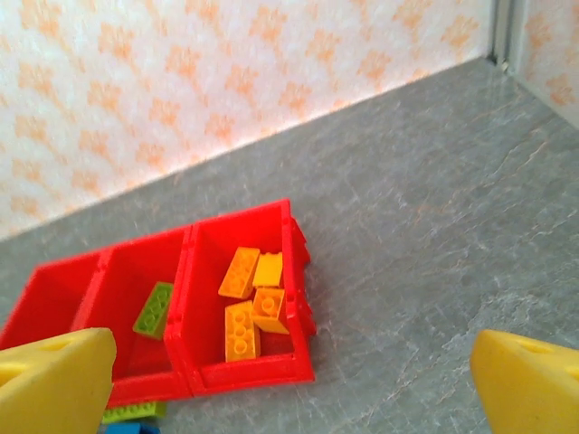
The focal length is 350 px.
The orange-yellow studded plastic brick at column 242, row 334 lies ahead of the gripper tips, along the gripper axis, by 211 millimetres.
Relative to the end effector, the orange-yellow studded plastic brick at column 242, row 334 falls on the left.
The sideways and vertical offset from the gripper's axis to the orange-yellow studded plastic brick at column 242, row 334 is 55 millimetres left and 204 millimetres down.
